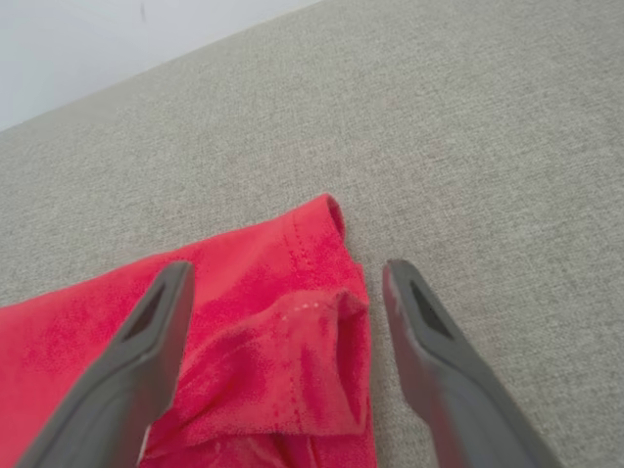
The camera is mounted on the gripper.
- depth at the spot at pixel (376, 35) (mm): 266
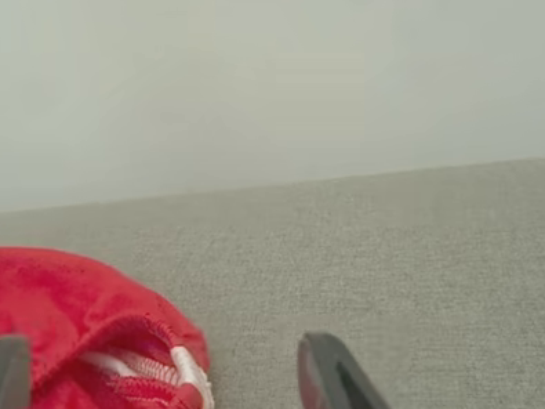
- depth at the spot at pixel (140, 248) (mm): 356
